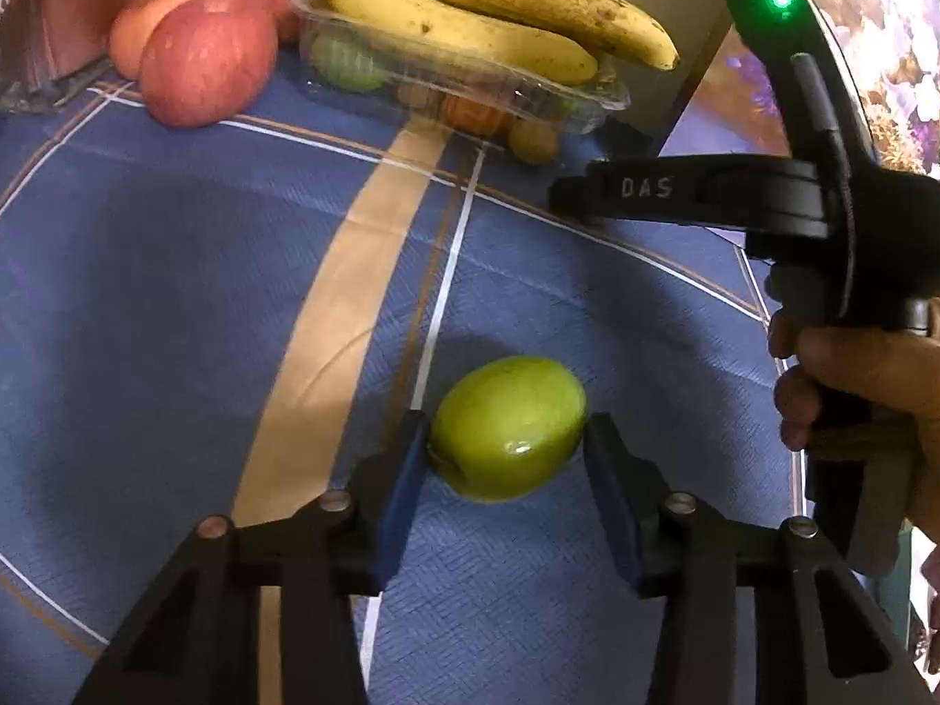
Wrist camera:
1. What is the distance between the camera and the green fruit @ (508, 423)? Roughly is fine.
11 centimetres
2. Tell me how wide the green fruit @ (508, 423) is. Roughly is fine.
5 centimetres
